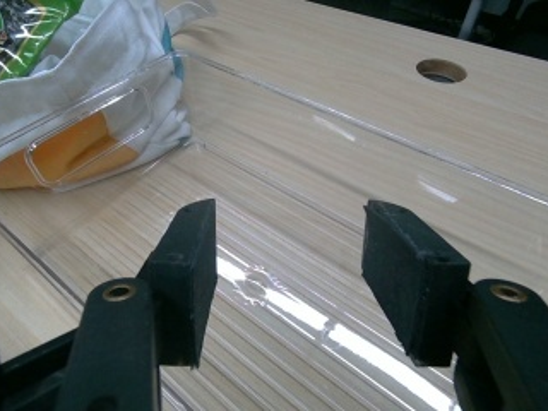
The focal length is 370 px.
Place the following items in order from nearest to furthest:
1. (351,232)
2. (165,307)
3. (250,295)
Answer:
(165,307) < (250,295) < (351,232)

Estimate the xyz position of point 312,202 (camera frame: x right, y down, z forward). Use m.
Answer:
(0.027, -0.002, 0.263)

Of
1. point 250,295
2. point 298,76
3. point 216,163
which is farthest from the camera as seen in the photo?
point 298,76

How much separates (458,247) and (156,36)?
256 millimetres

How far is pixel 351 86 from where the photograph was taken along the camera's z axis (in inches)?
14.38

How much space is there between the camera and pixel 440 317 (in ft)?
0.247

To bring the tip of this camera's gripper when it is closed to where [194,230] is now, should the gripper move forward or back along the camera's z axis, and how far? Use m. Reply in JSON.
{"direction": "back", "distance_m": 0.029}

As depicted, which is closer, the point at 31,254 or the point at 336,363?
the point at 336,363

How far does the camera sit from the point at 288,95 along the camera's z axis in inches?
13.94

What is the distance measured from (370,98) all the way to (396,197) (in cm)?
12.7

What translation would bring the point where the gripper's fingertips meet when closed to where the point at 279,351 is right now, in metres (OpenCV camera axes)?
(-0.001, 0.070, 0.081)

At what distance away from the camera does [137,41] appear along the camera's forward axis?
0.239 m

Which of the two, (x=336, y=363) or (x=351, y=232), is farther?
(x=351, y=232)

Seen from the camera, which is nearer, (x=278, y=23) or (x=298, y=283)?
(x=298, y=283)

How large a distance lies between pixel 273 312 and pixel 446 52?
14.22 inches

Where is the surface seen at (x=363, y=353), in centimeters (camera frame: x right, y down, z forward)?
(4.6, 7.7, 19.4)

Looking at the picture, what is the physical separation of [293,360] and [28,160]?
0.201 meters

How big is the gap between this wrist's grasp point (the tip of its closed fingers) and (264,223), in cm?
13.8

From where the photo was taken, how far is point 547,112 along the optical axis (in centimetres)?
33.8

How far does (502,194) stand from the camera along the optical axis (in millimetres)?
271

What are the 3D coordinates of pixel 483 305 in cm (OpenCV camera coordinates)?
(3.6, 1.7, 6.6)

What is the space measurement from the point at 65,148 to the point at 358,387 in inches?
8.81

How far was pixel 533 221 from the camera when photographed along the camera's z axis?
25.5 cm

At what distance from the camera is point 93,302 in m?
0.063

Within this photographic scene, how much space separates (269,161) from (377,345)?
0.154 metres

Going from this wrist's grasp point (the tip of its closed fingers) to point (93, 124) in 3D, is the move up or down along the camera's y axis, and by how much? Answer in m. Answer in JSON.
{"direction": "up", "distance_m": 0.059}

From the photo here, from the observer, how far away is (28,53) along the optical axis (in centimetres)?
27.0
